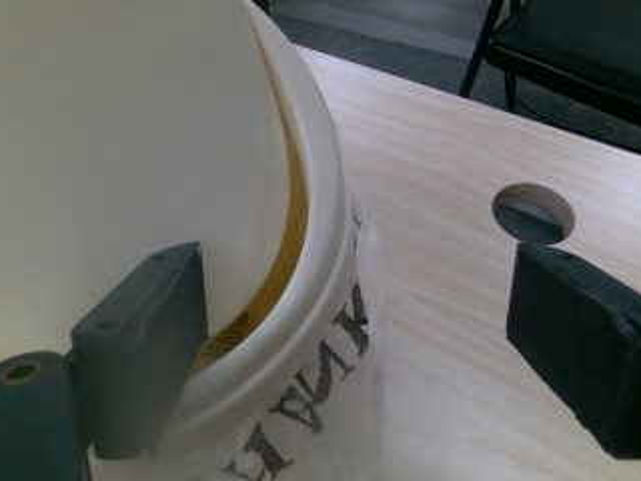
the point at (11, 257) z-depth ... 10.4 centimeters
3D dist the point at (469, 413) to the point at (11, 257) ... 19.7 centimeters
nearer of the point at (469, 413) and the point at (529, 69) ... the point at (469, 413)
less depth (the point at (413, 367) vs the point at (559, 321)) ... the point at (559, 321)
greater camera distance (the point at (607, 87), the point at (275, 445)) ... the point at (607, 87)
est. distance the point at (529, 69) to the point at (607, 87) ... 12.8 centimeters
